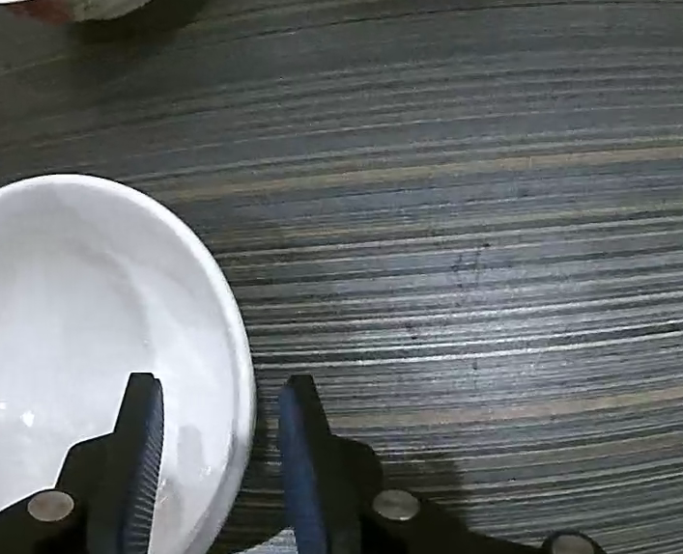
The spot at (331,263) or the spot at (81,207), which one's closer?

The spot at (81,207), it seems.

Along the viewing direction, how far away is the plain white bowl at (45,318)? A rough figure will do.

Roughly 6 inches from the viewpoint.

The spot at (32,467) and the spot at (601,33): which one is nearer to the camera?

The spot at (32,467) is the nearer one.

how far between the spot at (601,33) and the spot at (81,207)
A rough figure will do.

Roughly 8 inches in a straight line.

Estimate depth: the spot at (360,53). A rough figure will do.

Approximately 8 inches.

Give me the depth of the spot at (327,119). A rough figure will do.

About 8 inches from the camera.

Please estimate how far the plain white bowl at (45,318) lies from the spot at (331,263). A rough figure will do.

Roughly 4 inches.

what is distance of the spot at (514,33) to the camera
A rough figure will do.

It's about 8 inches away.

